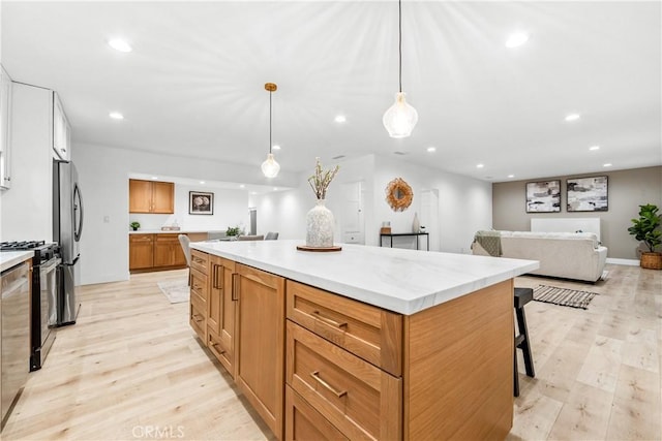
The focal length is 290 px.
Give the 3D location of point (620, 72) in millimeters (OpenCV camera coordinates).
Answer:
(2564, -1312, 2527)

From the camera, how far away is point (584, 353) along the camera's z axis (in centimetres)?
226

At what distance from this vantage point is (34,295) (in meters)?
2.04

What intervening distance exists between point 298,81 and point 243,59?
55cm

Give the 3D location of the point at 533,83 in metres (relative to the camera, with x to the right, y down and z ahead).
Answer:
(1.95, -1.32, 2.74)

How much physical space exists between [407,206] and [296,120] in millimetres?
3420

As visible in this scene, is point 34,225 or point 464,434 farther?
point 34,225

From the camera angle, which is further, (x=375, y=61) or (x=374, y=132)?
(x=374, y=132)

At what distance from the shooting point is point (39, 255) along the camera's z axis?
2111 millimetres

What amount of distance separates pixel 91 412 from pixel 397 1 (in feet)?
9.69

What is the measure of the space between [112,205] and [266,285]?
16.5ft

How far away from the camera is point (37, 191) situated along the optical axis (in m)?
2.70

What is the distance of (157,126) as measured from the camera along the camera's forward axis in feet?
13.0

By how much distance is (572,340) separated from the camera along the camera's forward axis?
8.25ft

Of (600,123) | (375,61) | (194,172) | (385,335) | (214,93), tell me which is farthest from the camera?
(194,172)

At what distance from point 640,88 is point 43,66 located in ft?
18.1

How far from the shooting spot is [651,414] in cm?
155

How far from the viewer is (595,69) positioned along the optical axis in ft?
8.14

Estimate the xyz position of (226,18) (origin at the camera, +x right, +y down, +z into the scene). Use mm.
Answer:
(-688, -1329, 1868)

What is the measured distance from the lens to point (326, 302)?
966 millimetres

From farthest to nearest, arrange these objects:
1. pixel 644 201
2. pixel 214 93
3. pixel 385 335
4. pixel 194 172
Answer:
1. pixel 644 201
2. pixel 194 172
3. pixel 214 93
4. pixel 385 335

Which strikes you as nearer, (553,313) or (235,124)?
(553,313)

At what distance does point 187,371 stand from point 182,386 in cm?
20
